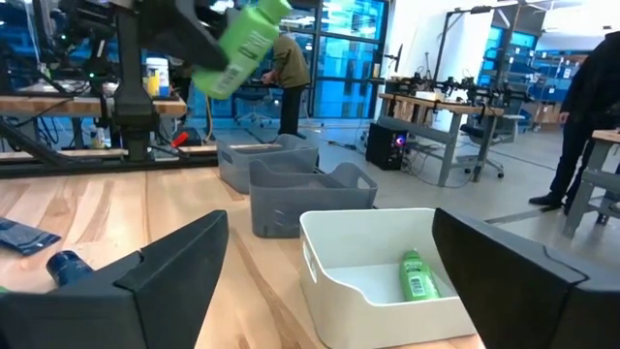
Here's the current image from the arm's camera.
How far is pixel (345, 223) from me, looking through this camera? 387 millimetres, roughly.
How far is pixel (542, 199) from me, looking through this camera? 2764 millimetres, roughly.
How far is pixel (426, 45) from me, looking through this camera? 4097 millimetres, roughly.
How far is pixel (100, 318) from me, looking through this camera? 49 millimetres, roughly.
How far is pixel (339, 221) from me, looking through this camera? 383 millimetres, roughly.
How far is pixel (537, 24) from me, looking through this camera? 4230 millimetres, roughly.
